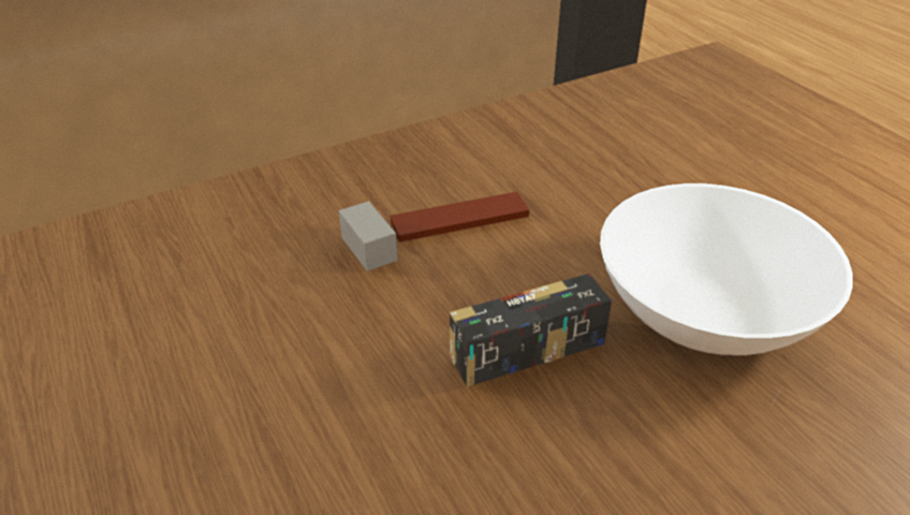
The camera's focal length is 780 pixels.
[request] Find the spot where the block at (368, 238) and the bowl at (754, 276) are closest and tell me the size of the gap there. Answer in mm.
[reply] 160mm
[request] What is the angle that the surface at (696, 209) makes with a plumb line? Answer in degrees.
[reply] 27°
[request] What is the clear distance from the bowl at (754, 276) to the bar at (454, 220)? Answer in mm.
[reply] 98mm
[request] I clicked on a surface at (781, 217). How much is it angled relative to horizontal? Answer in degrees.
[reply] 71°
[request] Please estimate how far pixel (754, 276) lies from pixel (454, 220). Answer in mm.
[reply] 244mm
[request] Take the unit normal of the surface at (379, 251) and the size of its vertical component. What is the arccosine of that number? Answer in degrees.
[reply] 90°
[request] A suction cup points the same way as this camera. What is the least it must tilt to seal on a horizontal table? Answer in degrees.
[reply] 51°
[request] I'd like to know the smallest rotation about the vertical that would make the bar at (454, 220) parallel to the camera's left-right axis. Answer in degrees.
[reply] 18°
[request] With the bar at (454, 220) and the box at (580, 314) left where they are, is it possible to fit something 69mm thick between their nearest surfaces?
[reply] yes
